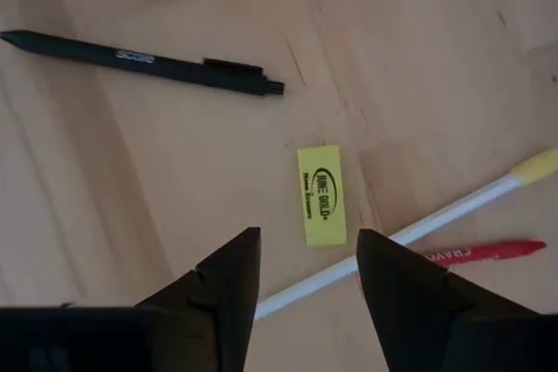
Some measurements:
Question: State the lateral offset of the small yellow-green eraser with respect to the gripper tips. Use m.
Answer: The left/right gap between the gripper fingers and the small yellow-green eraser measures 0.007 metres right.

Question: How far should the hand move laterally to line up with the black pen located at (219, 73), in m?
Answer: The left-right offset of the black pen with respect to the end effector is 0.042 metres left.

Question: Along the approach axis, how far is the black pen ahead of the jaws, in m?
Answer: Measured along the approach axis, the fingertips are short of the black pen by 0.074 metres.

